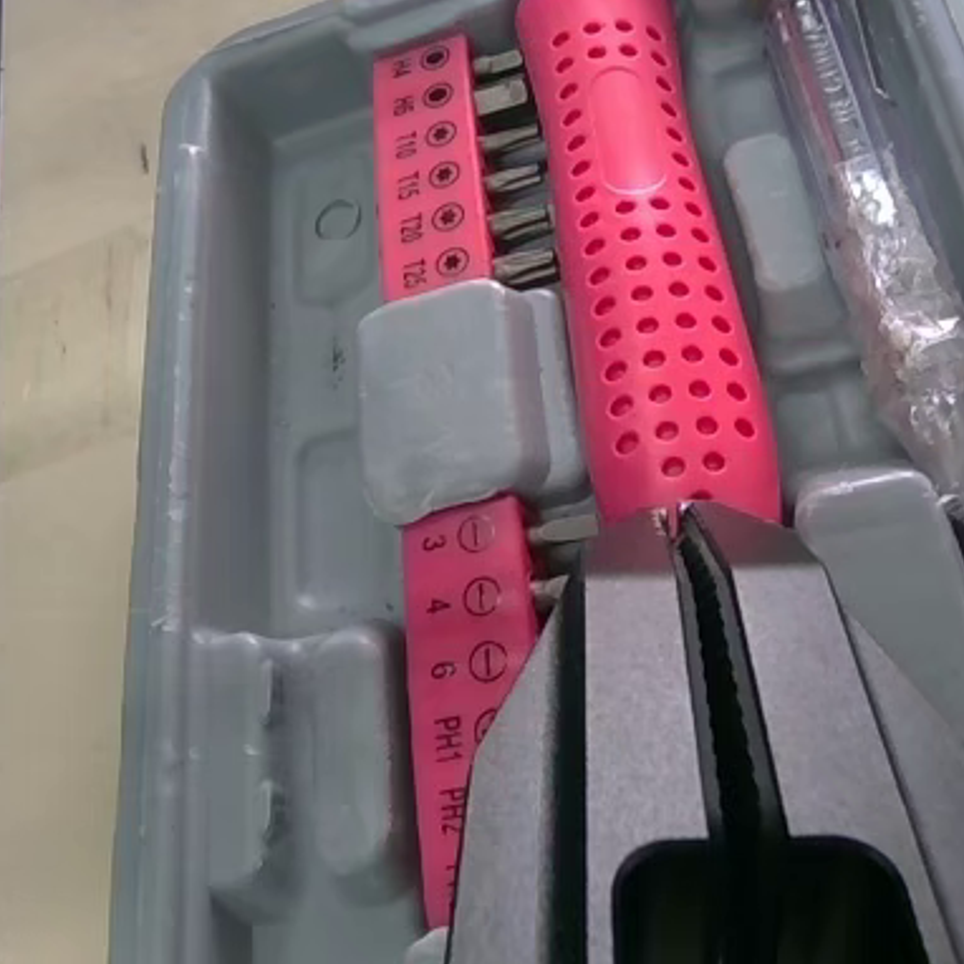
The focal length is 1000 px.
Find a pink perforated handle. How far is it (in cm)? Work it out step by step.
Position in the image: (667, 379)
Edges: (561, 264), (718, 236)
Span in the image = sqrt((718 - 561)^2 + (264 - 236)^2) = 159 px
Actual span: about 2.0 cm
Distance = focal length * actual span / span in the image = 1000 * 2.0 / 159 = 12.6 cm
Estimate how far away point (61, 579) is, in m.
0.157
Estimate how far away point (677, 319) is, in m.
0.122
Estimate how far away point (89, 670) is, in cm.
14.9
